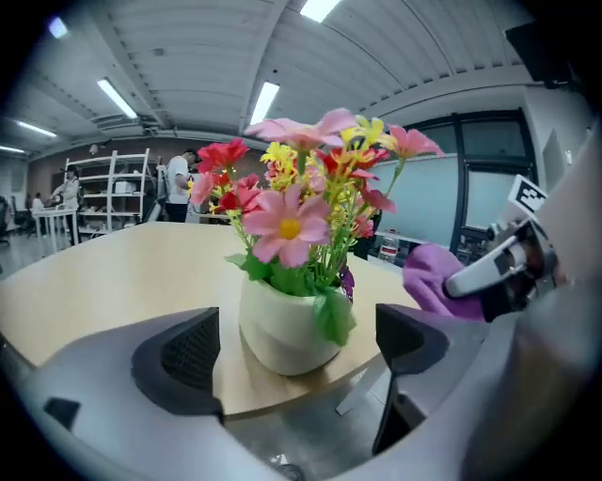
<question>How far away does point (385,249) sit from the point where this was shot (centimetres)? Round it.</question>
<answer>The camera is 199 cm from point (385,249).</answer>
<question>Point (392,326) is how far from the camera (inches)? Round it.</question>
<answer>It's 4 in away.</answer>
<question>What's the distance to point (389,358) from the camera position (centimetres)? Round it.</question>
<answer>9 cm, roughly.</answer>
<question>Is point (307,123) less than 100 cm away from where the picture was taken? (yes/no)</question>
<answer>No.</answer>
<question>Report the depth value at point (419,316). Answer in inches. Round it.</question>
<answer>I'd say 3 in.</answer>
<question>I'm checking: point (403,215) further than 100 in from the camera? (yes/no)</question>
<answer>No.</answer>
